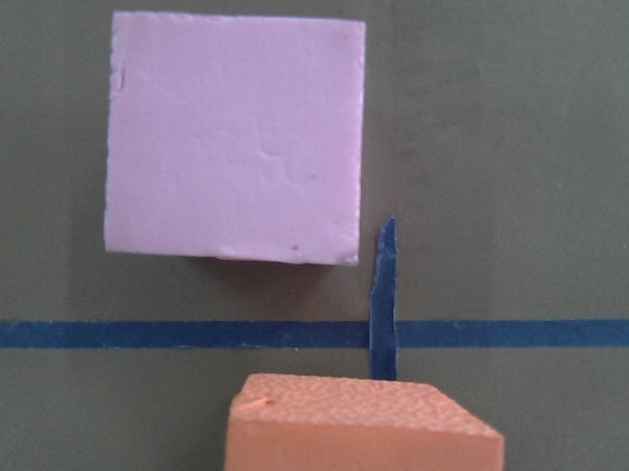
pixel 263,339 distance from lens (centimeters): 18.1
depth of pixel 539,164 (centimeters): 18.5
pixel 57,286 distance from lens (centimeters): 18.0
pixel 457,10 z distance from camera (centimeters): 18.5
farther from camera (pixel 17,404 vs pixel 235,102): pixel 17,404
pixel 361,54 z-depth (centimeters): 12.7
